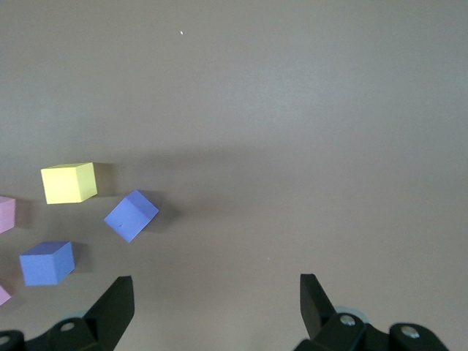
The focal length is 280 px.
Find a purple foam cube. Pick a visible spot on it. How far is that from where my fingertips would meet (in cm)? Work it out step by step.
Where the fingertips would meet: at (216, 279), depth: about 16.4 cm
Purple foam cube: at (132, 215), depth: about 49.2 cm
Ahead = object depth - fingertip depth = 49.2 - 16.4 = 32.8 cm
Right of the fingertips: about -16.8 cm
Down from the fingertips: about 0.8 cm
Total distance = sqrt(ahead^2 + right^2 + down^2) = sqrt(32.8^2 + (-16.8)^2 + 0.8^2) = 36.9 cm
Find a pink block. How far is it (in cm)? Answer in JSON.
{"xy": [7, 204], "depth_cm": 53.5}
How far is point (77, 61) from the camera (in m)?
0.503
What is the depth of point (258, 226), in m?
0.558
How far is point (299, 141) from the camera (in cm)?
52.6
